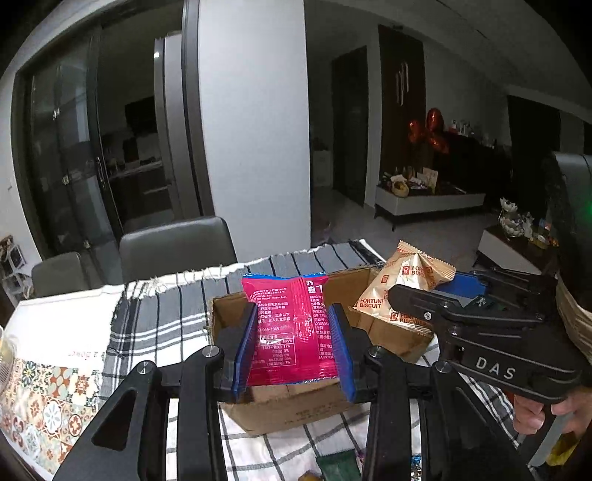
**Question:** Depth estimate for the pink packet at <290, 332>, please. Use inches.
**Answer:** The camera is 4.3in from the pink packet at <290, 332>.

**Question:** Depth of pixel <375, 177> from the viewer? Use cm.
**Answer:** Looks like 239.2cm.

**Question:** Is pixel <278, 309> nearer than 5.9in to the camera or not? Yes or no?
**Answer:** Yes

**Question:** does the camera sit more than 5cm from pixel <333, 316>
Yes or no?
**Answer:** Yes

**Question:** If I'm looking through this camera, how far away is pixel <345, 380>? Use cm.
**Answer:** Pixel <345, 380> sits about 7.2cm away.

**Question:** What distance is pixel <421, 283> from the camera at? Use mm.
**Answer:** Roughly 141mm from the viewpoint.

